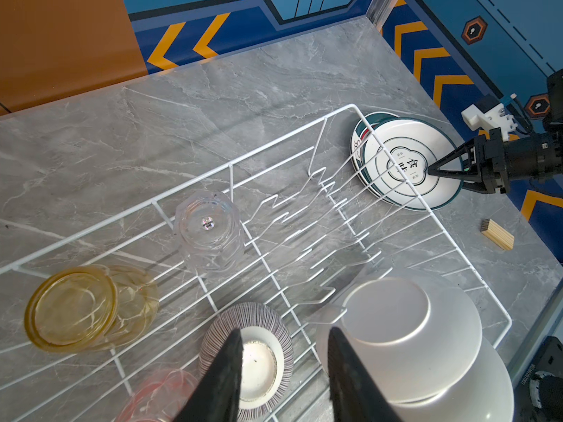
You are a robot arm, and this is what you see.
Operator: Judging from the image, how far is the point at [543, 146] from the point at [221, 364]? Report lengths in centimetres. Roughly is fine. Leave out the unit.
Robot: 46
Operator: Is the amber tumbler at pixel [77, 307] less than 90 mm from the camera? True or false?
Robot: False
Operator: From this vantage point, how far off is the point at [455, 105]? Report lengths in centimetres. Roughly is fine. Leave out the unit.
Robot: 58
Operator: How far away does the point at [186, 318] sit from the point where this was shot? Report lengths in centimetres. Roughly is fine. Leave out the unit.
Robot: 31
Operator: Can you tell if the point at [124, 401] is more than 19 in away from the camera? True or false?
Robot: False
